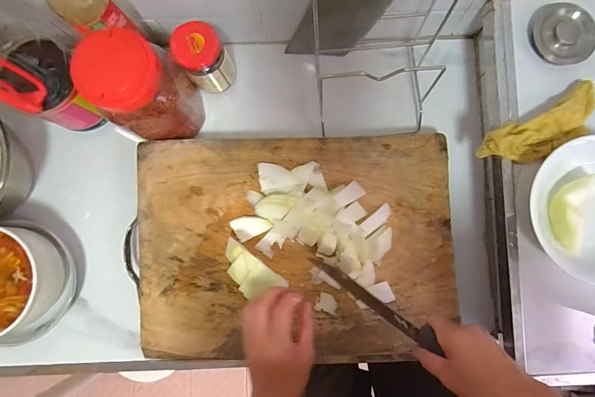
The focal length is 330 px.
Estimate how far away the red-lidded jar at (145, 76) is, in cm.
45.0
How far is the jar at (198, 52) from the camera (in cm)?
49.1
